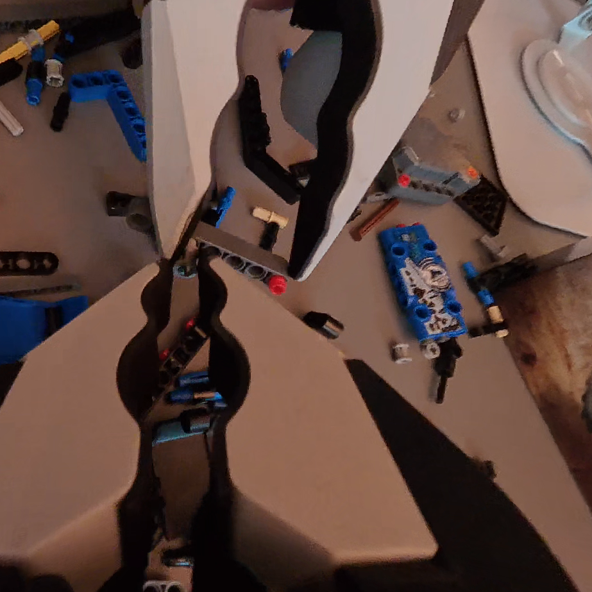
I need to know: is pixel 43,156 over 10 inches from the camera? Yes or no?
No
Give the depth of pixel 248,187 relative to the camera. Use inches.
The camera is 9.3 inches from pixel 248,187.
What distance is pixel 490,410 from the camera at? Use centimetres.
About 27.3 centimetres from the camera.
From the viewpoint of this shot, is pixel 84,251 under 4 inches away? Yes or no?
No
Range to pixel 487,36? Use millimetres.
Roughly 393 millimetres from the viewpoint.
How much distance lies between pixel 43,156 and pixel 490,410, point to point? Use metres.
Around 0.233 metres, point to point.
